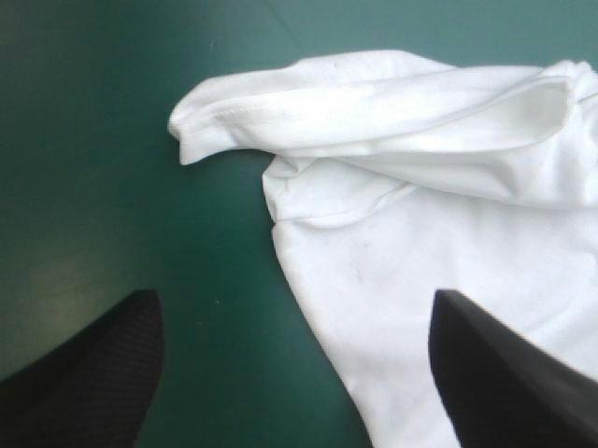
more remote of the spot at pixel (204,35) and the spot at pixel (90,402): the spot at pixel (204,35)
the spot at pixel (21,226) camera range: 23 cm
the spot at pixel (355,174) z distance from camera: 24 cm
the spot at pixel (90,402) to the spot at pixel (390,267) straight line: 18 cm
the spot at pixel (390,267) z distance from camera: 24 cm
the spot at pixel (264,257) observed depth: 24 cm
